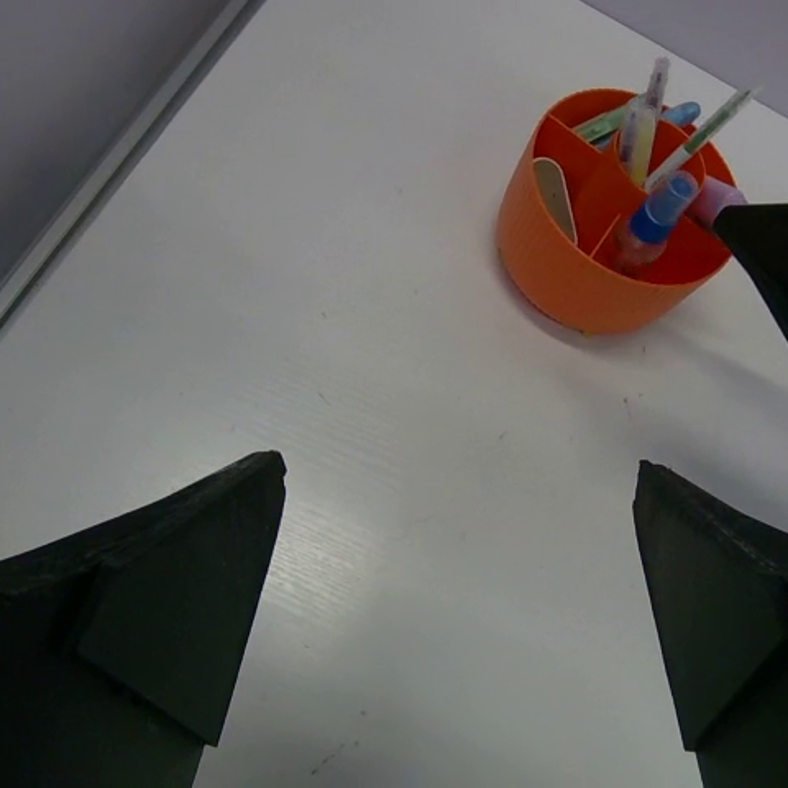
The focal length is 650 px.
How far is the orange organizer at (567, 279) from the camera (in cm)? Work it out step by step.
Physical size ~ 14.3 cm
Edges: (537, 129), (653, 319)
Apparent size = sqrt((653 - 537)**2 + (319 - 129)**2) = 223 px
Distance = focal length * physical size / apparent size = 650 * 14.3 / 223 = 41.7 cm
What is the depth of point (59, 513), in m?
0.341
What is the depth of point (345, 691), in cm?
35.3
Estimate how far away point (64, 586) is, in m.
0.073
